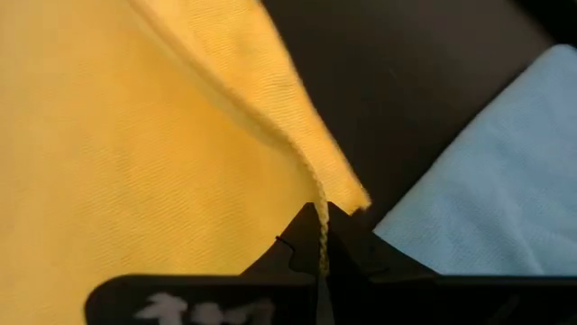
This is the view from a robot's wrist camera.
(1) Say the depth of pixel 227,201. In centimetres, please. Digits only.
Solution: 15.3
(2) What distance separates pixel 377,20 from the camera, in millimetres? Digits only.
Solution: 212
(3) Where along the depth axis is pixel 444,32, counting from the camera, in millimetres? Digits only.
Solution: 217
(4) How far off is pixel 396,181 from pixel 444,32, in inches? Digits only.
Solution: 4.9
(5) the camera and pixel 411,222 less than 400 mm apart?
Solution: Yes.
